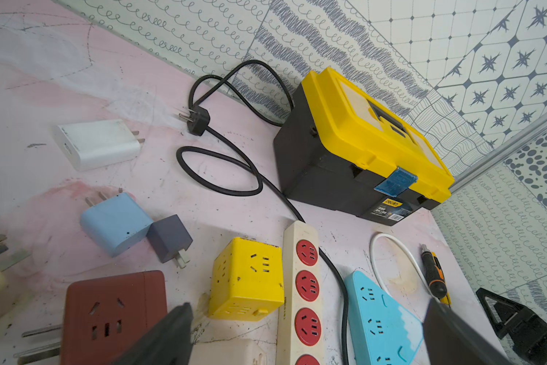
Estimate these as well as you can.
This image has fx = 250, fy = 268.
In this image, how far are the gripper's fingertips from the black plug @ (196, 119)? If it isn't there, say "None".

about 348 millimetres

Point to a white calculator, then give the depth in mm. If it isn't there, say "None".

None

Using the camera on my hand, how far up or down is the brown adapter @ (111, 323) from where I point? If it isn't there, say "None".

65 millimetres down

